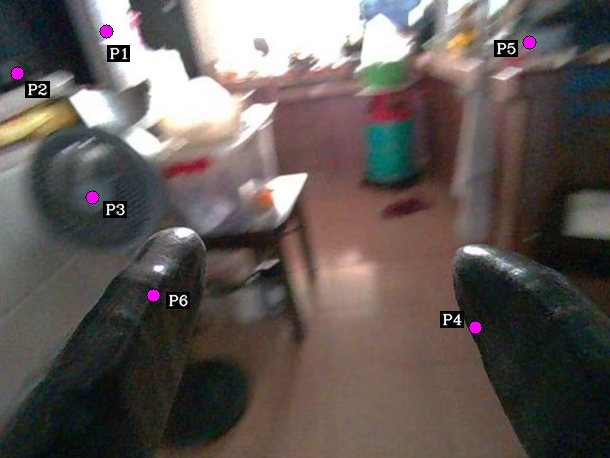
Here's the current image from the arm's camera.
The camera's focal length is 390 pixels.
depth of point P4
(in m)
0.09 m

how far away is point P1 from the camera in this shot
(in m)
1.06 m

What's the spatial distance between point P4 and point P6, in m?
0.07 m

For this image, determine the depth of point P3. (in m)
0.74 m

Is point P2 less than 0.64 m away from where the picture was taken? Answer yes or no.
No

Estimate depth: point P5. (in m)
0.99 m

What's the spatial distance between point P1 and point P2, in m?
0.29 m

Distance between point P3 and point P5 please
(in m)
1.11 m

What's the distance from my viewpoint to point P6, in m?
0.07 m

